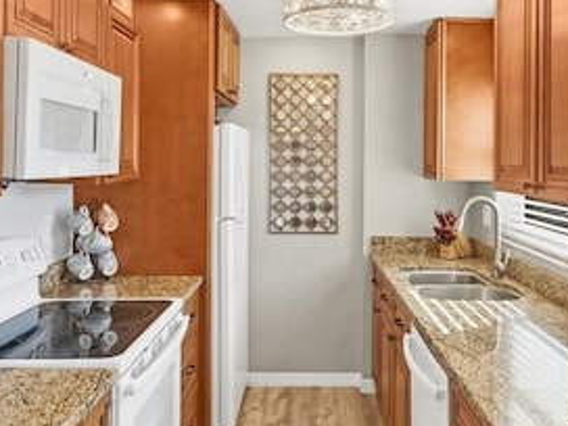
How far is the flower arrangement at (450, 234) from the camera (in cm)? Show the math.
Endpoints: (443, 210), (457, 259)
Real size: about 31.5 cm
Apparent size = sqrt((457 - 443)^2 + (259 - 210)^2) = 51 px
Focal length: about 610 px
Depth = focal length * real size / apparent size = 610 * 31.5 / 51 = 376.8 cm
